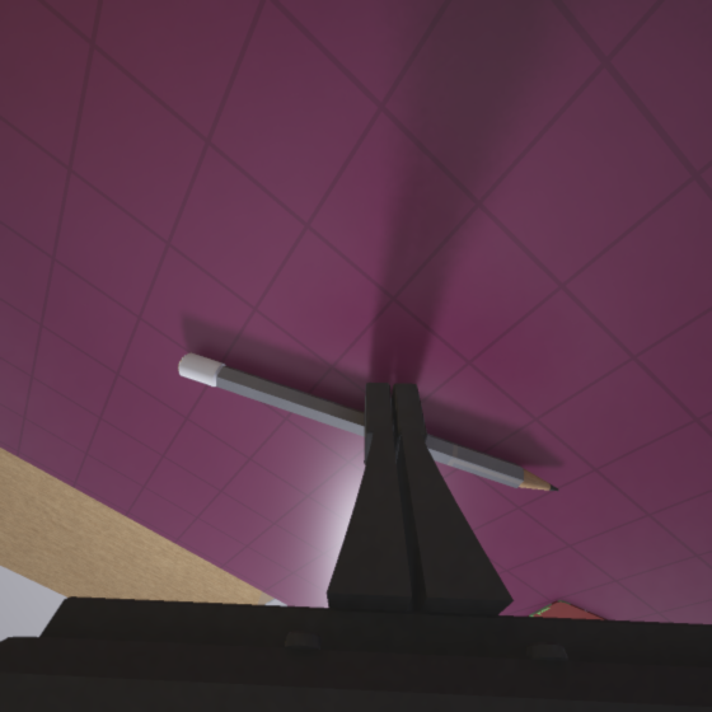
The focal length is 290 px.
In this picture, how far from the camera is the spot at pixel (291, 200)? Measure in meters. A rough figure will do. ~0.08 m
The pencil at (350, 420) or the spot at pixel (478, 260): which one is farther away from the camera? The pencil at (350, 420)
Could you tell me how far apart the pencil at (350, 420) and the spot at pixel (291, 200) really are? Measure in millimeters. ~70 mm
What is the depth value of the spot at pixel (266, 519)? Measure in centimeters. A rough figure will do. ~15 cm
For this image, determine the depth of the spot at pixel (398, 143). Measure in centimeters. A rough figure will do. ~7 cm
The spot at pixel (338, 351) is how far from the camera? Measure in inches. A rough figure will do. ~4 in
